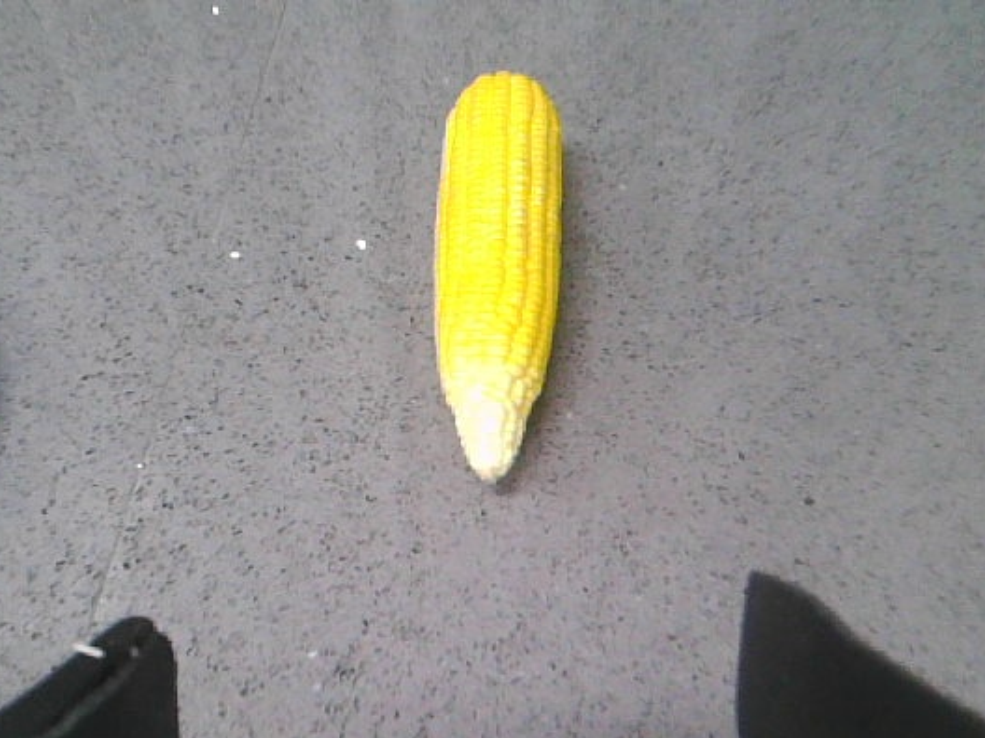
> Is the corn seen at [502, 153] beyond where the jaws end up after a 60 cm advance along their pointing direction? (yes/no)
No.
> How much should the claw move across and up or down to aim at the corn? Answer in centimetres.
Slide 1.7 cm to the right and 4.5 cm up.
